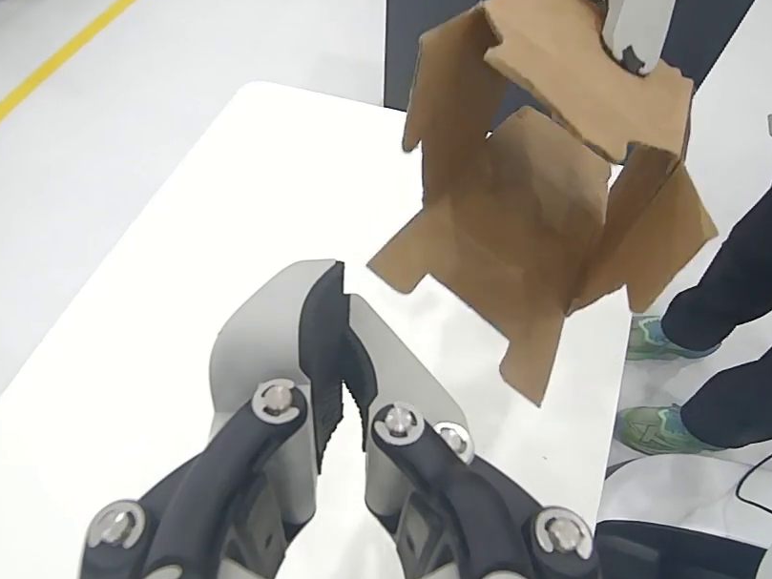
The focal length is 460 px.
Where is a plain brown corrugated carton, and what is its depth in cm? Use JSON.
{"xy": [520, 225], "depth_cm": 20.4}
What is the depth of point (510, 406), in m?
0.448
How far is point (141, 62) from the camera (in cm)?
186.7
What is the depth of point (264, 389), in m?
0.086
